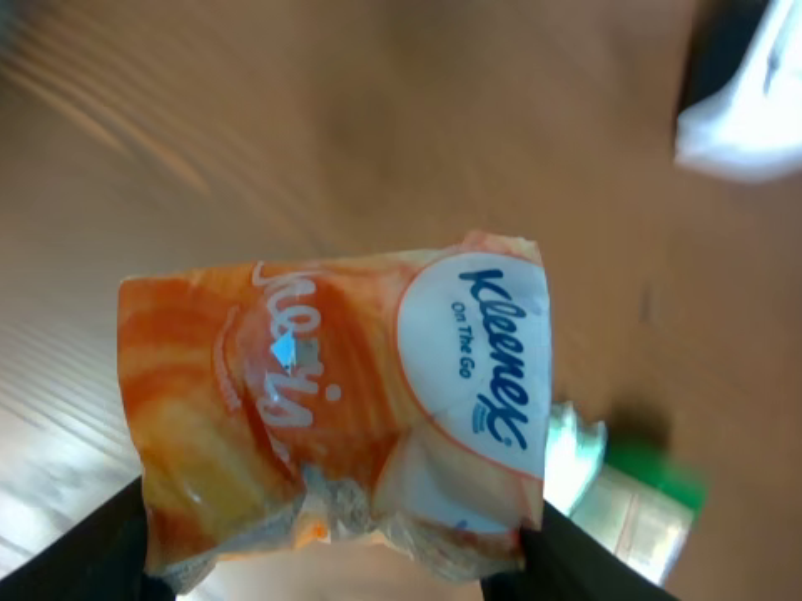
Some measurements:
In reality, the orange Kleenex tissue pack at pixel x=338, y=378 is 42 millimeters wide.
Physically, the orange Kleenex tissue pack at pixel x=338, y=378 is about 59 millimeters in length.
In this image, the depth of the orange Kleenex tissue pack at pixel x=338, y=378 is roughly 77 millimeters.
